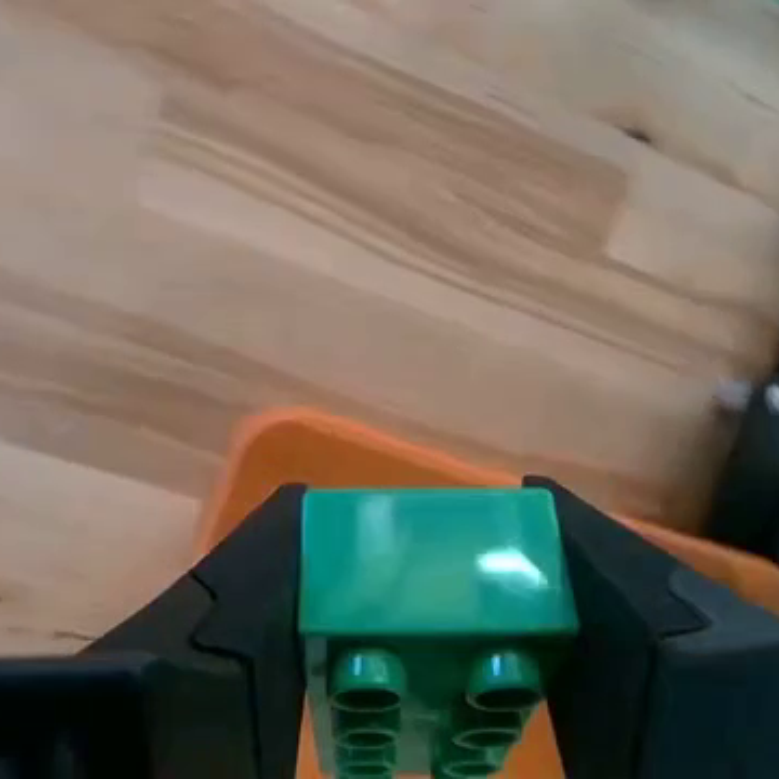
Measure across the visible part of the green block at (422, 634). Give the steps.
Physical span ~ 2.9 cm
Edge pixels: (301, 634), (576, 634)
Apparent span = 576 - 301 = 275 px
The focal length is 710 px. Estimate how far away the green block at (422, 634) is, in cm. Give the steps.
Distance from the camera = focal length * physical span / apparent span = 710 * 2.9 / 275 = 7.5 cm
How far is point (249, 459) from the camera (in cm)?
18.0
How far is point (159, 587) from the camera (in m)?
0.242
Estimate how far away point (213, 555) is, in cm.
8.1
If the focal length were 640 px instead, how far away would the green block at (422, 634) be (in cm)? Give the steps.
Distance from the camera = focal length * physical span / apparent span = 640 * 2.9 / 275 = 6.7 cm
